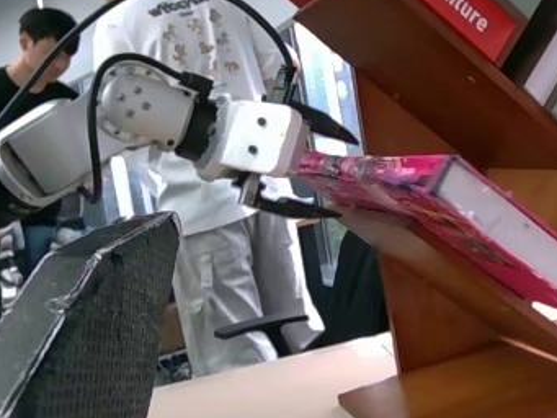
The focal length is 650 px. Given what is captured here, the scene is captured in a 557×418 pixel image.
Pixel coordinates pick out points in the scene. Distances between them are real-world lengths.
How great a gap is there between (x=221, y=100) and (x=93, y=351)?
0.40m

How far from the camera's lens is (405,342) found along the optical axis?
0.56 m

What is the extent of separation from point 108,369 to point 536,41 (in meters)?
0.39

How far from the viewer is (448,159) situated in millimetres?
302

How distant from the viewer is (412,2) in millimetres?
364

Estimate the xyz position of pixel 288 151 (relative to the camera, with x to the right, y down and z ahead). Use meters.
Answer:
(0.007, -0.039, 0.438)

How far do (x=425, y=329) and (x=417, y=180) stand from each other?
28.5 centimetres

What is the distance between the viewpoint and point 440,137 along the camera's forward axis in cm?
49.0

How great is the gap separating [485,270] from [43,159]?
29.7 centimetres

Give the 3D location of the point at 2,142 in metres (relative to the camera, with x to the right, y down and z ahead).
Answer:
(-0.176, -0.043, 0.432)

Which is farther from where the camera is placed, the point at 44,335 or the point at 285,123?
the point at 285,123

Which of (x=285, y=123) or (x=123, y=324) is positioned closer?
(x=123, y=324)

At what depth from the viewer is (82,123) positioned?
17.18 inches

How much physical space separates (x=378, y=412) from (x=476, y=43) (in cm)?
28.4

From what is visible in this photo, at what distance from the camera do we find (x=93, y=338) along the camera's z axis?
0.08 m

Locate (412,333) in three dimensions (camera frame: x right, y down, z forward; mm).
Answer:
(117, 108, 561)

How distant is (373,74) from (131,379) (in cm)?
39.8

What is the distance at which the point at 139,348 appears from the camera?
0.09m

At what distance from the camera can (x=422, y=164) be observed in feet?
1.05

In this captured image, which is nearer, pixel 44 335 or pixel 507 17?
pixel 44 335

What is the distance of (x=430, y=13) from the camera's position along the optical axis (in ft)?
1.20
